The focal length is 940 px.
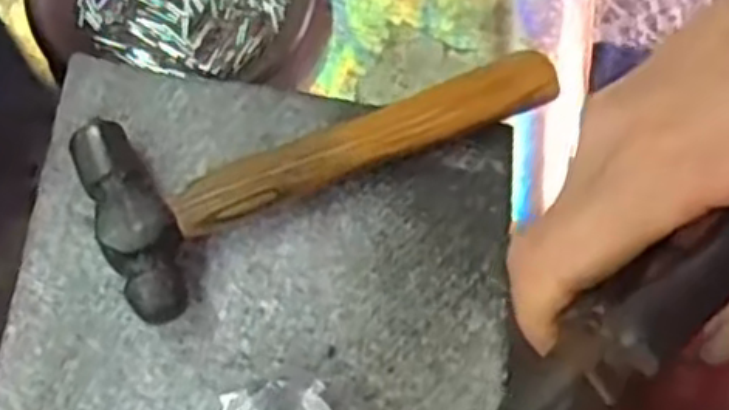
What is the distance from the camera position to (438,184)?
306 mm

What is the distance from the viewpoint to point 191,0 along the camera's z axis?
1.251 feet

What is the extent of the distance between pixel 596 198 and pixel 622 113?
0.028 m

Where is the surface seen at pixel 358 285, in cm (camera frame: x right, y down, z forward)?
(-0.2, 2.5, 29.0)

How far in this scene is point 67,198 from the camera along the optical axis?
0.292 meters

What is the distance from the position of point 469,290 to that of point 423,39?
0.448 feet

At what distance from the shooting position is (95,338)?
0.278m

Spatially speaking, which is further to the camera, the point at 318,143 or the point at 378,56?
the point at 378,56

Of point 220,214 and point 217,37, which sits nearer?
point 220,214

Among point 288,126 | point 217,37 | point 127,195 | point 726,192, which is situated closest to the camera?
point 726,192

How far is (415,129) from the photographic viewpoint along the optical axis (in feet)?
0.978

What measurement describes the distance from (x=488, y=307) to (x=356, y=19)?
0.154m

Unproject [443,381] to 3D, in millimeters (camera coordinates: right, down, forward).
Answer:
(23, 52, 283)

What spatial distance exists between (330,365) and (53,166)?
0.359 feet

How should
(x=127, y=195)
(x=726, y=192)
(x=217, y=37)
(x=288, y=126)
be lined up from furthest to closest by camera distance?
(x=217, y=37) → (x=288, y=126) → (x=127, y=195) → (x=726, y=192)

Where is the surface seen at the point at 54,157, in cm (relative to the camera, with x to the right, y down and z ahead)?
(-10.0, -1.5, 29.7)

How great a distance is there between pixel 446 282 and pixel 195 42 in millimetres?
153

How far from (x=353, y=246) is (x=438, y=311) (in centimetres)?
3.3

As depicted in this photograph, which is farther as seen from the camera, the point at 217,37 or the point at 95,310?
the point at 217,37

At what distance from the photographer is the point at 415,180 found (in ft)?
1.000

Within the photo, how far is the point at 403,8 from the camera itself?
396mm

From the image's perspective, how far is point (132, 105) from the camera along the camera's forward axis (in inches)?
12.04

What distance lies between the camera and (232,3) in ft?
1.252
